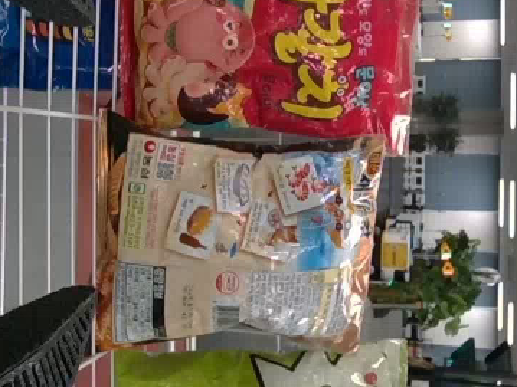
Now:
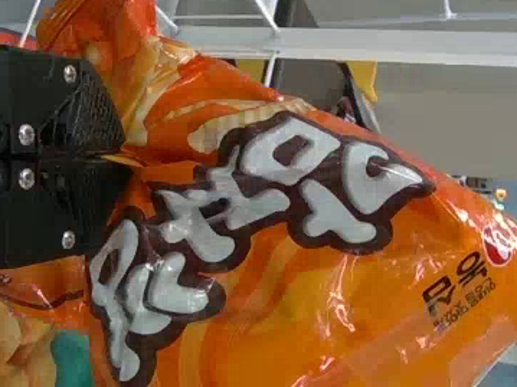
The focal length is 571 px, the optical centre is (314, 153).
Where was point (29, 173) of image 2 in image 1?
out of view
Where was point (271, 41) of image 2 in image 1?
out of view
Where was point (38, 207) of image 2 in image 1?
out of view
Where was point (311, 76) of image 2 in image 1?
out of view
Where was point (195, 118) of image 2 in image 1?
out of view
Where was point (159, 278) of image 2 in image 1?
out of view
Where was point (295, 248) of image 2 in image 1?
out of view
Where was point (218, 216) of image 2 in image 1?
out of view
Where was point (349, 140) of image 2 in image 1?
out of view
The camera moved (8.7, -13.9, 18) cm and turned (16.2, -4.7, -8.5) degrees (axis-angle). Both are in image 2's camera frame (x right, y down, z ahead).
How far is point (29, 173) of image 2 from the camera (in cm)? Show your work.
In image 1: out of view, so can't triangulate
Depth by eye ≈ 13.0 cm
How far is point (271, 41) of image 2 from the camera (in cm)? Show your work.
In image 1: out of view, so can't triangulate
Depth by eye ≈ 37.8 cm
